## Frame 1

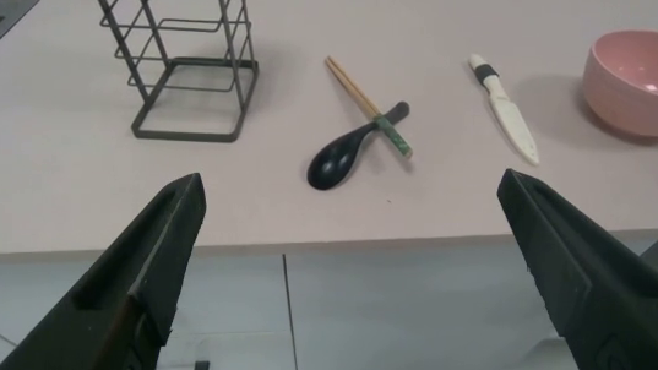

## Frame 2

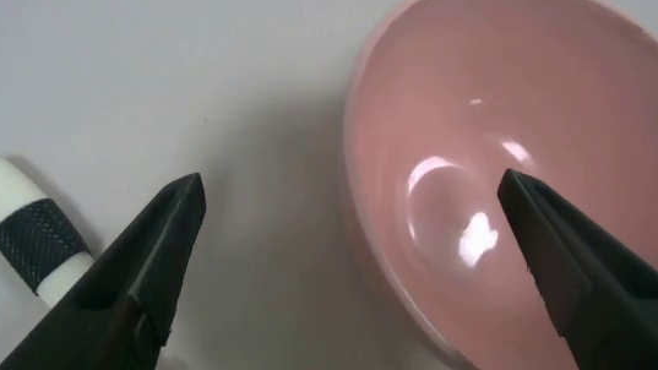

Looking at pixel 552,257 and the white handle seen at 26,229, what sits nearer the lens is pixel 552,257.
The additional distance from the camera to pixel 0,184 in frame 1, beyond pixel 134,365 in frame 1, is 29.5 cm.
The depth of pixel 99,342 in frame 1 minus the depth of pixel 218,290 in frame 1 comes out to -34.9 cm.
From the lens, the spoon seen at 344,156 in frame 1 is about 37.9 cm away.
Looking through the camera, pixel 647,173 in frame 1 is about 41.7 cm away.
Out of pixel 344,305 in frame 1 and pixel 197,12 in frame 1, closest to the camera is pixel 344,305 in frame 1.
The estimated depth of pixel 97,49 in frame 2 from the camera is 20.9 cm.
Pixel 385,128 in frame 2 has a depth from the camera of 17.3 cm.
